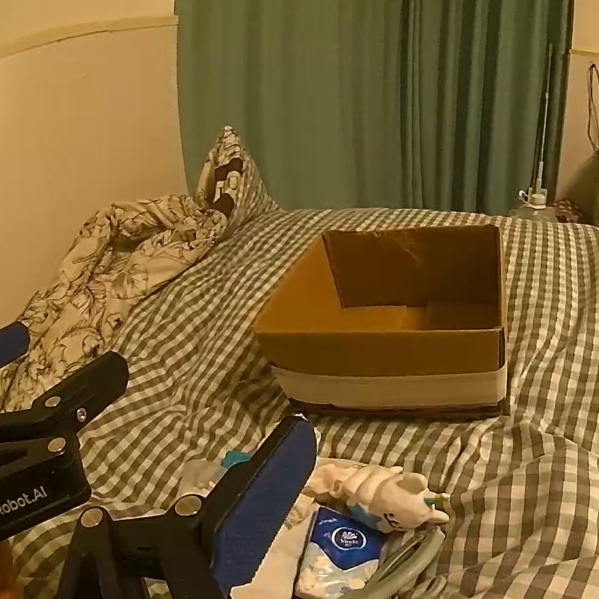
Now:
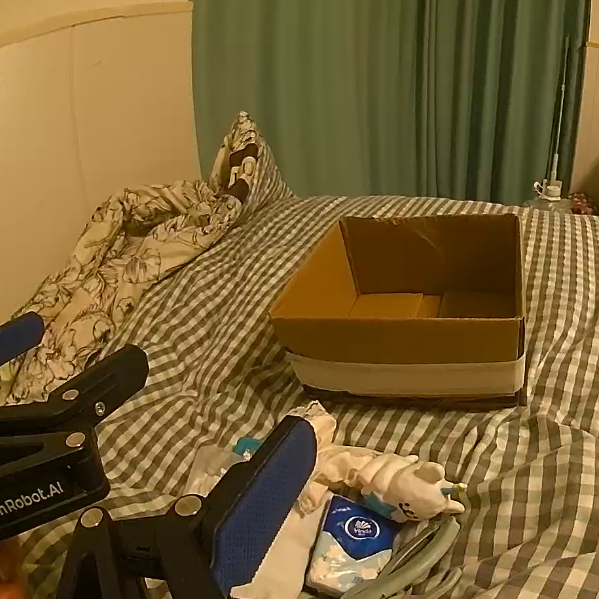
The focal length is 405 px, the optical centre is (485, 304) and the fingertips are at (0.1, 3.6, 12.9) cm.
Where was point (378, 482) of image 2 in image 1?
[362, 493]
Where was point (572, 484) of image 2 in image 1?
[554, 492]
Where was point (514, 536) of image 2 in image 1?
[497, 544]
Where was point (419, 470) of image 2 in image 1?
[402, 481]
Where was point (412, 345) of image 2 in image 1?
[394, 357]
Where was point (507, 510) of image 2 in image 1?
[491, 518]
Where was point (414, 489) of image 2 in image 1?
[398, 499]
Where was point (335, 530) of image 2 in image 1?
[322, 541]
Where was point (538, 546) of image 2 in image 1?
[521, 554]
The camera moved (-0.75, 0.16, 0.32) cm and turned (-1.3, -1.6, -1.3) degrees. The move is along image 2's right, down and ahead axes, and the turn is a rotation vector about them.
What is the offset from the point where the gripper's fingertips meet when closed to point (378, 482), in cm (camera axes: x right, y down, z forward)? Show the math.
Same point in image 1: (362, 493)
Lens distortion: too large to triangulate
Depth: about 25.8 cm
Right of the camera: about -7.5 cm
Down from the camera: about 12.5 cm
Offset = (right, down, depth) - fingertips = (-7.5, 12.5, 25.8) - (0.1, 3.6, 12.9) = (-7.6, 8.9, 12.9) cm
Between the fingers? no
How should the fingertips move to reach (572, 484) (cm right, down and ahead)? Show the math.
Same point in image 1: (554, 492)
Lens distortion: too large to triangulate
Depth: about 24.7 cm
Right of the camera: about 5.8 cm
Down from the camera: about 12.0 cm
Offset = (right, down, depth) - fingertips = (5.8, 12.0, 24.7) - (0.1, 3.6, 12.9) = (5.7, 8.4, 11.8) cm
Between the fingers? no
